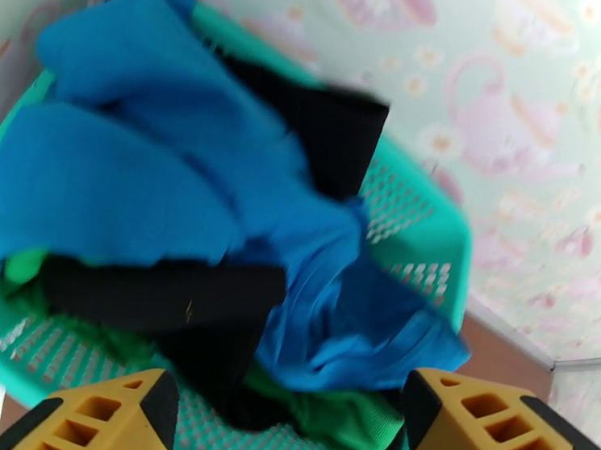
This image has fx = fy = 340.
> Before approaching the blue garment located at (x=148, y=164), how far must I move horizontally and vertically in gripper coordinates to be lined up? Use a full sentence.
Move the gripper 65 mm to the left and 42 mm up.
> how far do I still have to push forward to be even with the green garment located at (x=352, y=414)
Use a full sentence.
For the fingertips to be even with the green garment located at (x=352, y=414), the arm must advance 71 mm.
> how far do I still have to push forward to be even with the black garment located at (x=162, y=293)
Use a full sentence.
For the fingertips to be even with the black garment located at (x=162, y=293), the arm must advance 66 mm.
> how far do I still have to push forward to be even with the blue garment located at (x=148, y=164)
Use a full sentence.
For the fingertips to be even with the blue garment located at (x=148, y=164), the arm must advance 73 mm.
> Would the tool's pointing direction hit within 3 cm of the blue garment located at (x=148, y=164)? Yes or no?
no
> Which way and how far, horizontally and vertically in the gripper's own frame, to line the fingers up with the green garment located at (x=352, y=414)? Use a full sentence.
Move the gripper 41 mm to the right and 150 mm down.
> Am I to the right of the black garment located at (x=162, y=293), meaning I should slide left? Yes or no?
yes
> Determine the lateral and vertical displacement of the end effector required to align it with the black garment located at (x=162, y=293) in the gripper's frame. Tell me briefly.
You'd move 69 mm to the left and 23 mm down.
